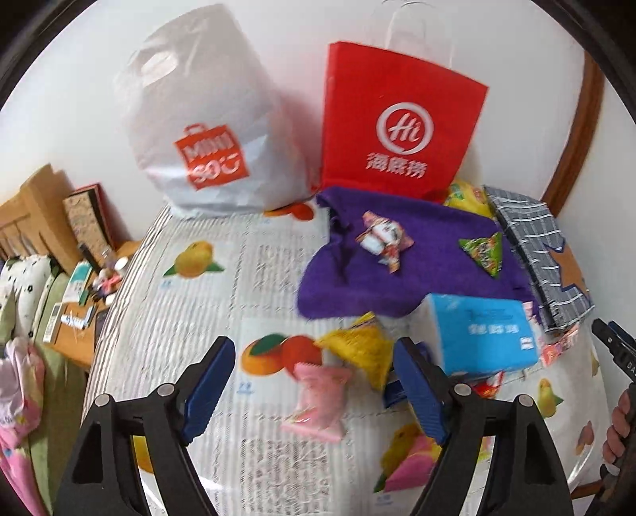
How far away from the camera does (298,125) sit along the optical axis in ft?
1.269

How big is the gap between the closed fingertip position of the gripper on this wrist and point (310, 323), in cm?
13.0

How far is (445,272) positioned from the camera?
0.318 metres

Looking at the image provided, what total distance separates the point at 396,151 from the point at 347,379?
318 mm

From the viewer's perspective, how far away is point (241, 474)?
0.505 ft

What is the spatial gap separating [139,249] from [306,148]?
34.6cm

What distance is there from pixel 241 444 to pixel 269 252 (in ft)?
0.766

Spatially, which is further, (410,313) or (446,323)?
(410,313)

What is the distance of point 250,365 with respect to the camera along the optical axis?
22.4 cm

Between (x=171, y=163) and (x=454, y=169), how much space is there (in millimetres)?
437

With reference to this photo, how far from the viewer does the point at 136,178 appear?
16.96 inches

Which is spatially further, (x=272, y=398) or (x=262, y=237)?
(x=262, y=237)

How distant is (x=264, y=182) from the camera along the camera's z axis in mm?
319

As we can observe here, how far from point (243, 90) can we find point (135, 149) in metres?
0.189

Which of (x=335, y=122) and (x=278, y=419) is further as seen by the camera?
(x=335, y=122)

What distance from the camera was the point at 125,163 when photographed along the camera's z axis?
39.6 centimetres

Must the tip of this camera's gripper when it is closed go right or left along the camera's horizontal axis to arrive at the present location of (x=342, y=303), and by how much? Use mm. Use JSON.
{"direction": "right", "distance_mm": 29}

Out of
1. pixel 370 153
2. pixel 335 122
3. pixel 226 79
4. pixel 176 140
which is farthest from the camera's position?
pixel 370 153

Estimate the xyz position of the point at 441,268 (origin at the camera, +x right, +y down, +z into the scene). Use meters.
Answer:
(0.184, -0.010, 0.322)

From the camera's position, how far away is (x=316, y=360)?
0.768 feet

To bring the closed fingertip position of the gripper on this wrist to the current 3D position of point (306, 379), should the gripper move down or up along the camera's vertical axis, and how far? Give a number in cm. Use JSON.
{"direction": "down", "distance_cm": 5.9}

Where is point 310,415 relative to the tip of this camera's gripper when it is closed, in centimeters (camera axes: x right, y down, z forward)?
(-0.3, 8.2, 4.9)

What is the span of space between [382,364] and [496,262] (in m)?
0.271

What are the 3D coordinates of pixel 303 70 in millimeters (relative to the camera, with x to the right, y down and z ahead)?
(-18, -350, 306)

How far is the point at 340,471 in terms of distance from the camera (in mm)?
163

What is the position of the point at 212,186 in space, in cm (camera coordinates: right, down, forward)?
(-14.3, -12.6, 30.7)

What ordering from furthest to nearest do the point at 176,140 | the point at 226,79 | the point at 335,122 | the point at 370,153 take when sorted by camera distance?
the point at 370,153 → the point at 335,122 → the point at 176,140 → the point at 226,79
